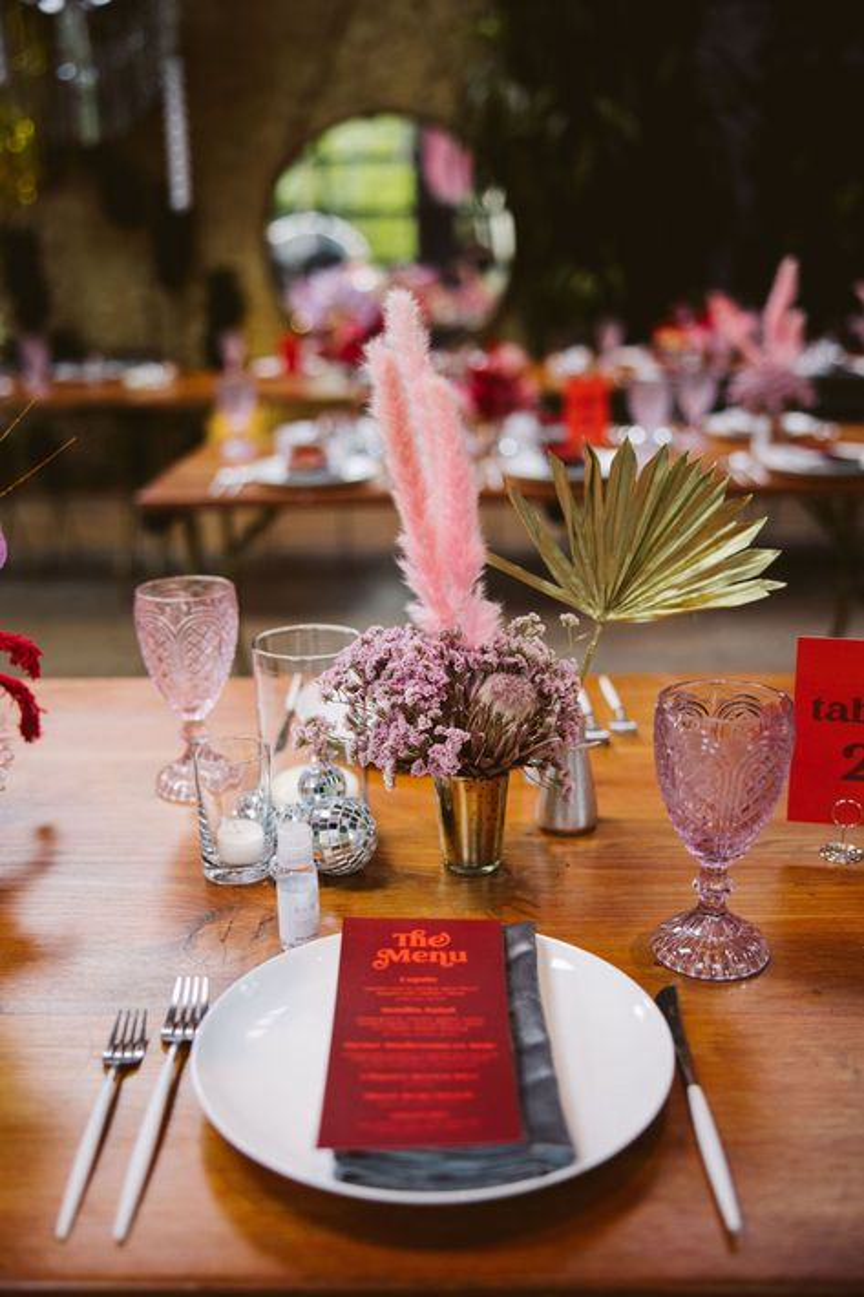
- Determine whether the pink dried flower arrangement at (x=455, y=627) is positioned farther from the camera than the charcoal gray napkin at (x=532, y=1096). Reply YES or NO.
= YES.
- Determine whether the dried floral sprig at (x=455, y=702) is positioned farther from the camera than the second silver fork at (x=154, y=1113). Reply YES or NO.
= YES.
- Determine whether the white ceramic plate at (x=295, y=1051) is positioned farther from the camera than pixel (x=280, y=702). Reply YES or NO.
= NO.
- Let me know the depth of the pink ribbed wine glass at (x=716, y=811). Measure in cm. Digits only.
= 112.8
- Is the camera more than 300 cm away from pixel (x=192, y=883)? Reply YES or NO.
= NO.
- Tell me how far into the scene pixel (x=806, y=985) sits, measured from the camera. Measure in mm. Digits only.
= 1113
